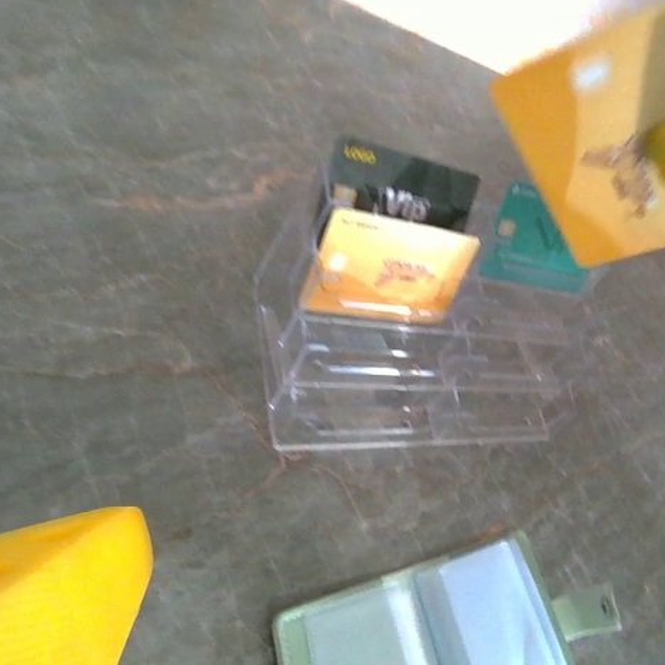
the move, not forward, that aims the claw at the thin orange plastic credit card near x=604, y=156? Spell it out.
Five centimetres right, five centimetres up.

how far till the fingertips are even with the thin orange plastic credit card near x=604, y=156
Spell it out.
Ten centimetres.

